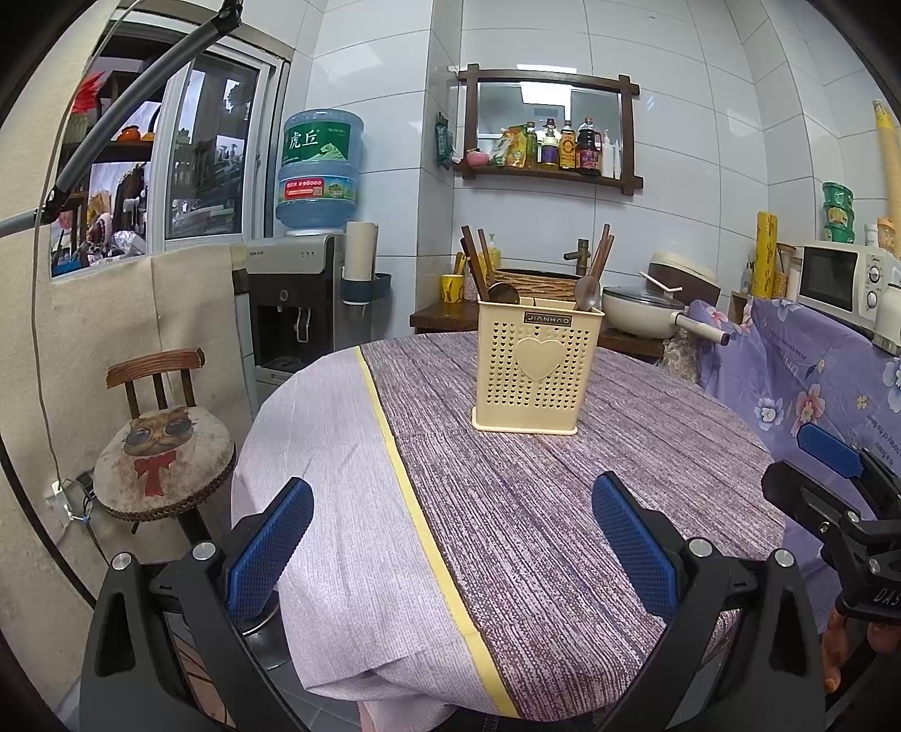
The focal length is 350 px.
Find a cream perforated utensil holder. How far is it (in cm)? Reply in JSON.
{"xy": [532, 372], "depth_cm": 38.0}
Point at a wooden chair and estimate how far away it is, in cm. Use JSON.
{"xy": [161, 451], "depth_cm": 44.7}
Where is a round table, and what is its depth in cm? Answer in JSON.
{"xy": [563, 507], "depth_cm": 28.6}
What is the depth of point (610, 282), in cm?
127.9
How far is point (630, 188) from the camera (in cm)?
108.2
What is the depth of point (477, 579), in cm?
21.3
